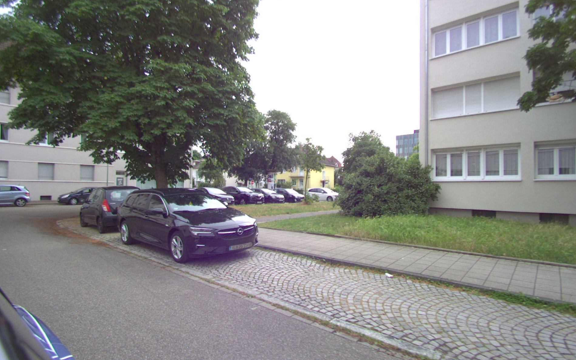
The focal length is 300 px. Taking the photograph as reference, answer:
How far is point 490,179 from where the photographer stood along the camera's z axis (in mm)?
12495

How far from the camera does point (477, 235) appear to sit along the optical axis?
678cm

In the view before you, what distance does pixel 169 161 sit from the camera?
1700cm

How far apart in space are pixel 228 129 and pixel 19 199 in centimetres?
1720

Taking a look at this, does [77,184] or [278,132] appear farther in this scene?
[278,132]

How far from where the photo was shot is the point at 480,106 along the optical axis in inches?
514

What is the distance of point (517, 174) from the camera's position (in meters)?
12.2

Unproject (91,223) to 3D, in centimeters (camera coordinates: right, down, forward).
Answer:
(-742, 159, 1129)

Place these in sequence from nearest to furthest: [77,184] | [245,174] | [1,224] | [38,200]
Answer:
[1,224], [38,200], [77,184], [245,174]

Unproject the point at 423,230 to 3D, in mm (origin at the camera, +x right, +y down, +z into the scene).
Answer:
(3441, 1228, 7750)

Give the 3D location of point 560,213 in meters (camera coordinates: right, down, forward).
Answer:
(10.06, 1.20, 11.40)

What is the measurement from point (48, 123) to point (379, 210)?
1852 centimetres

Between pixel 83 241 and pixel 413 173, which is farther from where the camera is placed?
pixel 413 173

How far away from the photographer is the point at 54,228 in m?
11.2

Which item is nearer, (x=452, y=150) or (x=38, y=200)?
(x=452, y=150)

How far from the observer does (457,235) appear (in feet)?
23.2

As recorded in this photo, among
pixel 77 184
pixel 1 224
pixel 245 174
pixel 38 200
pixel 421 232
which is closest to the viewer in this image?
pixel 421 232

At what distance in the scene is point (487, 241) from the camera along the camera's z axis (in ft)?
21.3

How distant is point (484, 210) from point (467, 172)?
1658 mm

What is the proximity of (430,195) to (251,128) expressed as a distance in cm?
1134

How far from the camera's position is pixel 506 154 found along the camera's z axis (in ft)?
41.3

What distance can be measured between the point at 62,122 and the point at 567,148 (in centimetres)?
2303

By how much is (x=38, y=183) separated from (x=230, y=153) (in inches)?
812
